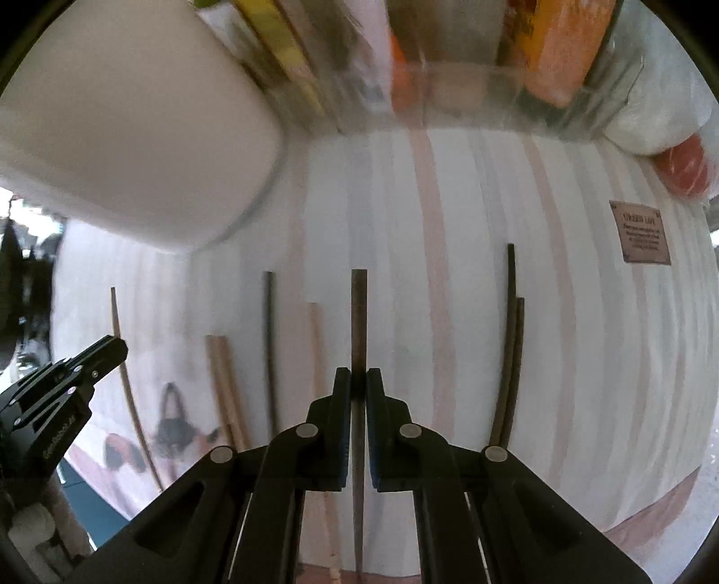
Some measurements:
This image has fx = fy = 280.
The camera sees the point at column 430, row 390 at a depth of 14.1cm.
The Euclidean distance from the point at column 375, row 303 to the point at column 430, row 390 measures 5.6cm.
In this image, the depth of the point at column 401, row 324 is roughly 14.8cm.
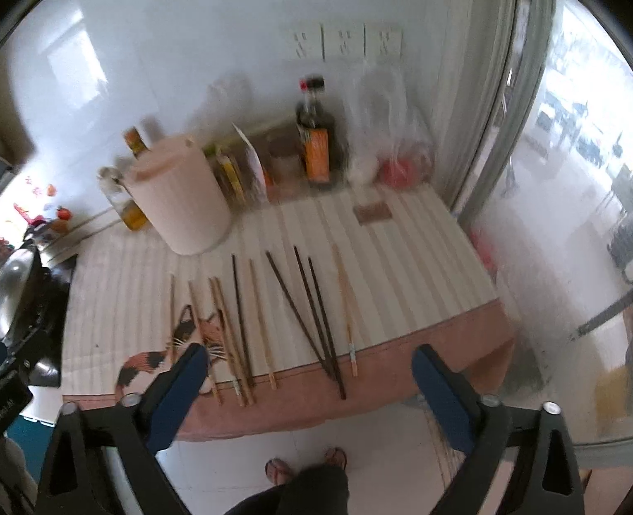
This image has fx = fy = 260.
The camera sees the point at column 247, row 81 at a depth of 41.9cm.
The Euclidean distance from the point at column 318, row 149 to the point at column 364, row 395 measures 42.5cm.
In this image, the depth of the point at column 454, row 472 is roughly 73.6cm.
